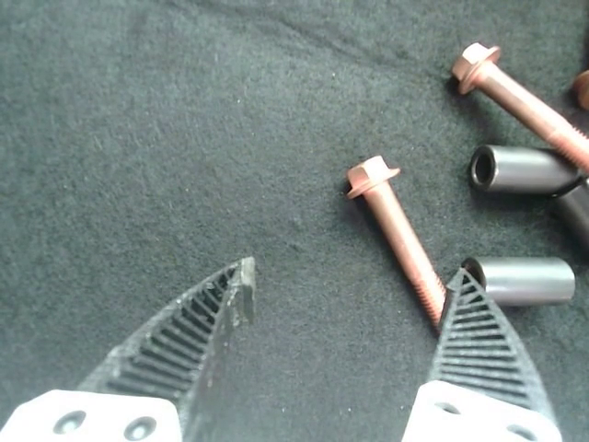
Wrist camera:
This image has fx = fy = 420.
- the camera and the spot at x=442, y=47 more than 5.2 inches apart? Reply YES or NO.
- YES
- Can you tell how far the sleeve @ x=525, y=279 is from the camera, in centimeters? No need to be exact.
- 15 centimeters
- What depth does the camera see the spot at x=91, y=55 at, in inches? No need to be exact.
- 6 inches
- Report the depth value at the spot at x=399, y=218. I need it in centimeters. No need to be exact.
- 15 centimeters
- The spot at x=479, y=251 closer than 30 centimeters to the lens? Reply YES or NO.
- YES
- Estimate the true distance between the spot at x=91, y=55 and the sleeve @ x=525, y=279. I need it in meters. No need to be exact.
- 0.18 meters
